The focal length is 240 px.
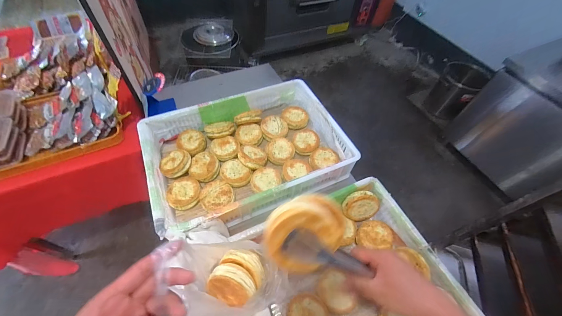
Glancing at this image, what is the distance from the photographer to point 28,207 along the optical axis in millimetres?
1066

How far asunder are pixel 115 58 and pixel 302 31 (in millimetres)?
1996

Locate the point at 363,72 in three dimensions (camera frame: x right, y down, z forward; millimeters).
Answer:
(832, -859, 2437)

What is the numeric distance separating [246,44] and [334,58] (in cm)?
97.3

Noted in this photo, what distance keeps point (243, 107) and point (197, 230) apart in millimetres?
488

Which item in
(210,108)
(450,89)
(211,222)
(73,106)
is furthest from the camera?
(450,89)

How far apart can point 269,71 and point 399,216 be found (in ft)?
2.886

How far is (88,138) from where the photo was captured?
938 mm

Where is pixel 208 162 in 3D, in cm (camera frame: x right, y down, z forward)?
(-23.5, 1.4, 78.2)

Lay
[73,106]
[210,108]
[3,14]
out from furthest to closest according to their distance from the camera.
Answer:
[3,14], [73,106], [210,108]

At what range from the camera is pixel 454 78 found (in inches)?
80.06

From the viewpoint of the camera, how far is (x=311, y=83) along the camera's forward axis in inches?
97.68

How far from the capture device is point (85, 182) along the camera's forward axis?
1176 millimetres

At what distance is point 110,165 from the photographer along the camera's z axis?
115.5 cm

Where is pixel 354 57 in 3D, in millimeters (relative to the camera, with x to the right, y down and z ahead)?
(778, -1067, 2577)

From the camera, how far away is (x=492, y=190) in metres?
1.733

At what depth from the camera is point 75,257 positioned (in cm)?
136.8

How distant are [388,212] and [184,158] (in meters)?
0.626

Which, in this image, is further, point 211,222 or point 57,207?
point 57,207

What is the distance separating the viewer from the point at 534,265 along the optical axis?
0.516 meters

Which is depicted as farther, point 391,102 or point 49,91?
point 391,102

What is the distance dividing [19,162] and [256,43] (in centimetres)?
194.1

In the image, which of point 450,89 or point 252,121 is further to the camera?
point 450,89
